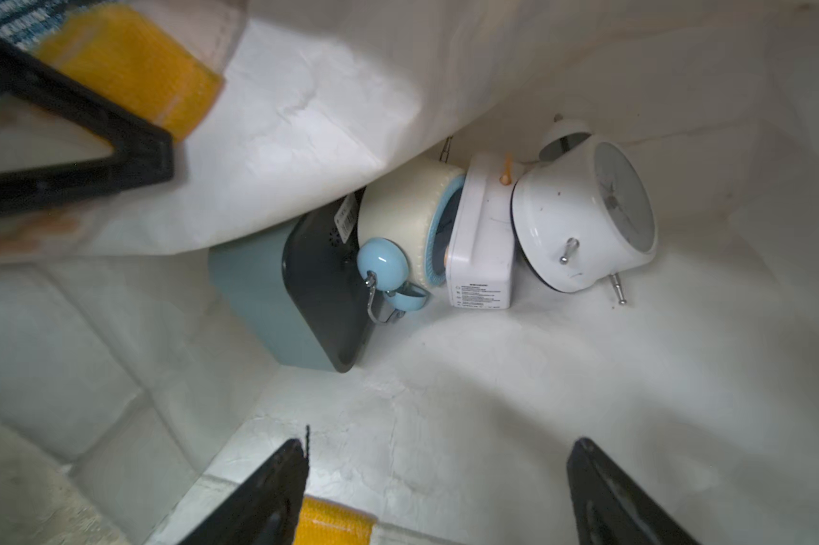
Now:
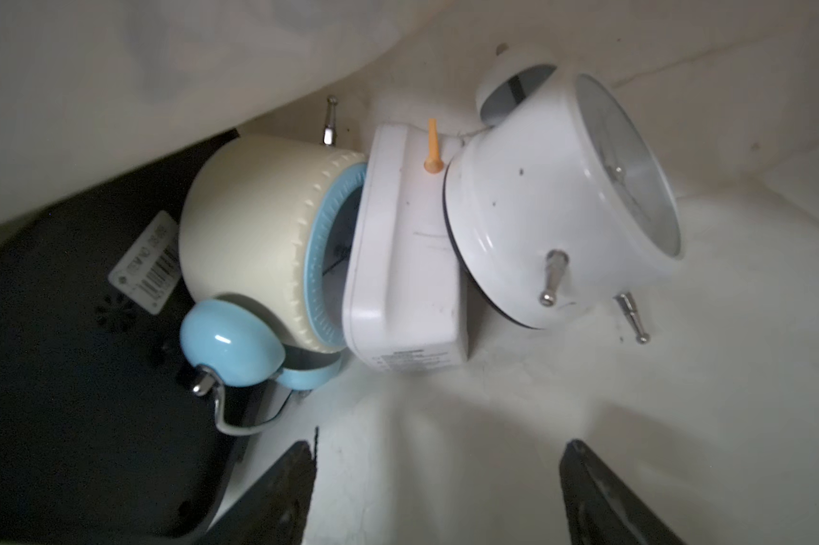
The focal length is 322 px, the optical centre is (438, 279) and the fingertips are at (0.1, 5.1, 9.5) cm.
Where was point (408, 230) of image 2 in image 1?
[487, 216]
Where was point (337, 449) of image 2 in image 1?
[422, 342]
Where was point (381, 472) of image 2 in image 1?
[449, 358]
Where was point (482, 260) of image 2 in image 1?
[529, 240]
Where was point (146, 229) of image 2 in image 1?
[346, 198]
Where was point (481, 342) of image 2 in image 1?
[518, 299]
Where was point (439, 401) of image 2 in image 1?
[488, 325]
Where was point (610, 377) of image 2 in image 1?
[598, 328]
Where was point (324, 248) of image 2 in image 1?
[439, 220]
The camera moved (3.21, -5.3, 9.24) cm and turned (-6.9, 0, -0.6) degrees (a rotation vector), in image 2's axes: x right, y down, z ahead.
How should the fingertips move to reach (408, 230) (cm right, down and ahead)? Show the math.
In image 1: (487, 216)
Lens distortion: small, but non-square pixels can throw off triangulation
Estimated depth ≈ 11.7 cm
Right of the camera = (x - centre x) · depth / focal length = (408 - 438) · 11.7 / 322 = -1.1 cm
Down from the camera = (y - centre y) · depth / focal length = (230 - 279) · 11.7 / 322 = -1.8 cm
From the fingertips = (right, down, depth) - fingertips = (-1.1, -1.8, 11.7) - (0.1, 5.1, 9.5) = (-1.2, -6.9, 2.2) cm
Between the fingers? no
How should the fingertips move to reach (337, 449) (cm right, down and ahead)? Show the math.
In image 1: (422, 342)
Lens distortion: small
Corrected for the turn = (422, 342) rotated by (6.9, 0, 0.6) degrees = (422, 302)
Disparity in y = 302 - 449 = -147 px
Pixels from centre = 302 - 279 = 23 px
Depth = (focal length · move down - pixels from centre · move ahead) / disparity = (322 · (-5.3) - 23 · 9.24) / (-147) = (-1706.6 - 212.52) / (-147) = -1919.12 / (-147) = 13.1 cm
Right of the camera ≈ -4.1 cm
Down from the camera ≈ 6.5 cm
From the fingertips = (right, down, depth) - fingertips = (-4.1, 6.5, 13.1) - (0.1, 5.1, 9.5) = (-4.2, 1.4, 3.6) cm
Between the fingers? no
